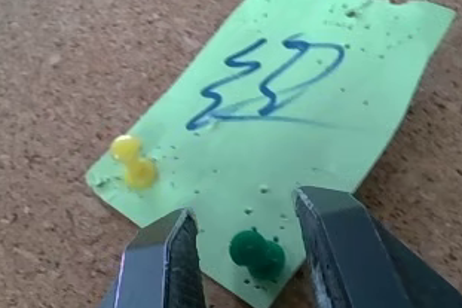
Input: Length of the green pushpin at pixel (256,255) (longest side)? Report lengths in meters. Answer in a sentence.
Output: Tip to tip, the green pushpin at pixel (256,255) measures about 0.012 m.
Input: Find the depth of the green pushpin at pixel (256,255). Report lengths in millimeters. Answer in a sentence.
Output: The z-distance from the camera to the green pushpin at pixel (256,255) is 117 mm.
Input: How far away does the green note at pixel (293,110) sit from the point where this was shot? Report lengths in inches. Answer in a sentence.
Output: The depth of the green note at pixel (293,110) is 5.5 in.
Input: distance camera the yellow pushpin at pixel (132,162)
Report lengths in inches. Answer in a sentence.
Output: The camera is separated from the yellow pushpin at pixel (132,162) by 5.3 in.
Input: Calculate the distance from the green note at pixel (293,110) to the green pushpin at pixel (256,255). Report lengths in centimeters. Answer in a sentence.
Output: From the green note at pixel (293,110) to the green pushpin at pixel (256,255) it is 4.0 cm.
